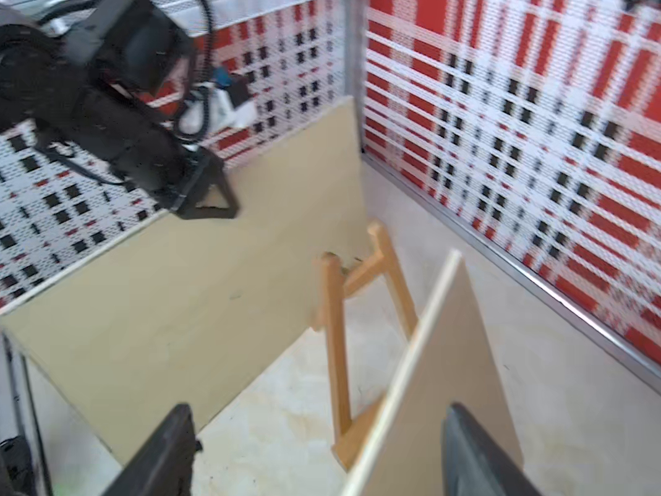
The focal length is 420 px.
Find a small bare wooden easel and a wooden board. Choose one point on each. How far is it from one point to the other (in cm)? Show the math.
Small bare wooden easel: at (342, 282), depth ≈ 43.9 cm
Wooden board: at (169, 321), depth ≈ 46.4 cm
Difference across the image ≈ 19.7 cm
Depth difference = 46.4 − 43.9 = 2.5 cm
Distance = √(difference across the image² + depth difference²) = √(19.7² + 2.5²) = 19.9 cm
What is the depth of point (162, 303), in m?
0.451
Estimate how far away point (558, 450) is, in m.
0.521
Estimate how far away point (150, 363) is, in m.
0.465
